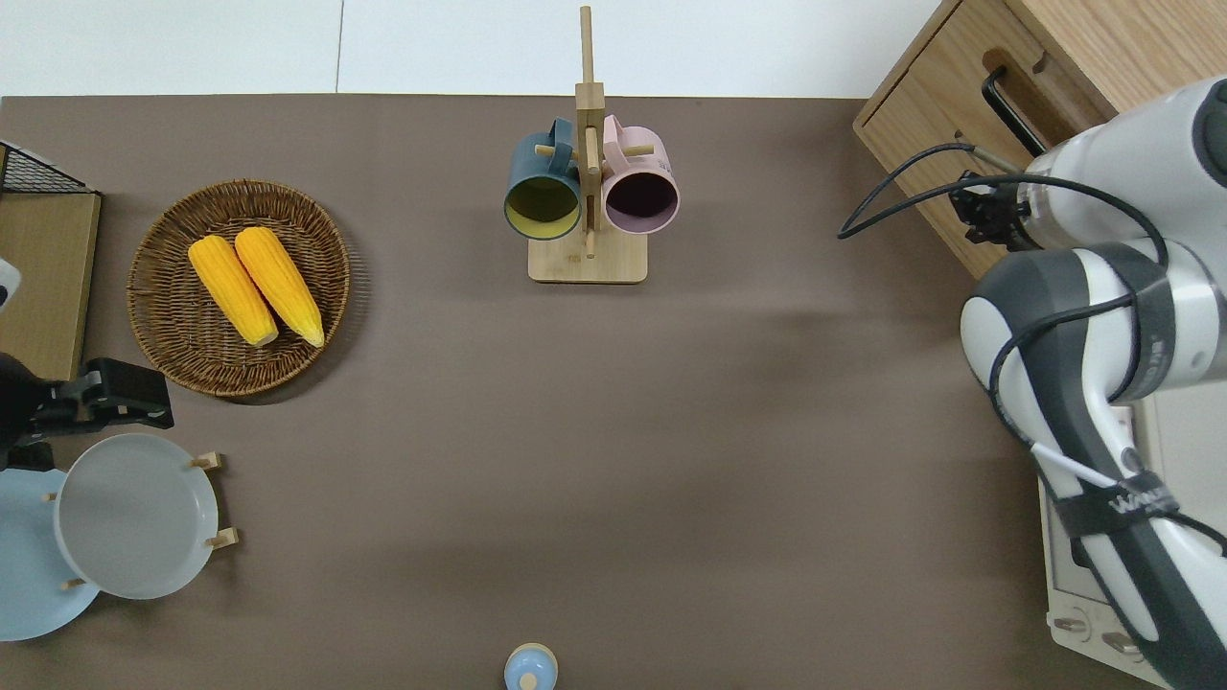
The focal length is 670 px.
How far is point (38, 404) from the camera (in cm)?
40.3
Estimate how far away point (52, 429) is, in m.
0.43
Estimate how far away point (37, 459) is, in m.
0.49
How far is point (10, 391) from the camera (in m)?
0.39
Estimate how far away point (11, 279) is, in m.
0.36
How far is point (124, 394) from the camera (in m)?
0.43
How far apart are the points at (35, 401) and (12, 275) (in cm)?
8.8
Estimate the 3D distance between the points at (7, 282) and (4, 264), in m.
0.009
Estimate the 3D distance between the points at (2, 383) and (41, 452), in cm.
15.5
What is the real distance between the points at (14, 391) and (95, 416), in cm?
6.9
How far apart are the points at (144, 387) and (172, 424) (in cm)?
5.6
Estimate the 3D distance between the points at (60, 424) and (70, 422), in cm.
0.5
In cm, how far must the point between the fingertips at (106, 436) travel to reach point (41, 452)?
4.3
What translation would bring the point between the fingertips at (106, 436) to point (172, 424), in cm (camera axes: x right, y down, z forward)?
4.8, -0.9, 0.3
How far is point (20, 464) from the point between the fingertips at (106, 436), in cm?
5.2
